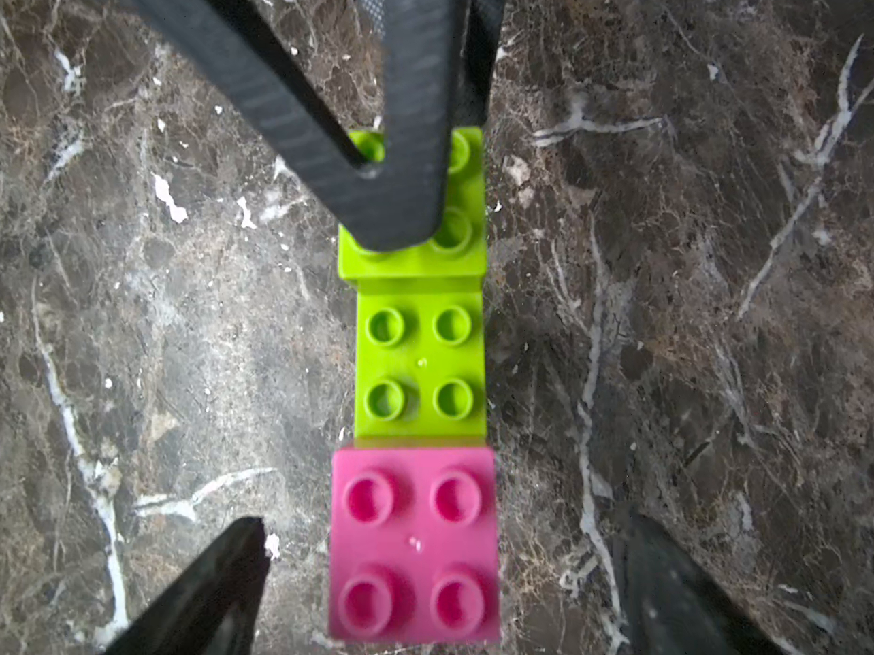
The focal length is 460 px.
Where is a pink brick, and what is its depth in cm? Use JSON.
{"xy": [414, 521], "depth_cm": 8.3}
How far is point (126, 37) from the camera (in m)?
0.274
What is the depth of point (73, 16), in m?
0.277
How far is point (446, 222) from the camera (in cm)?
9.4
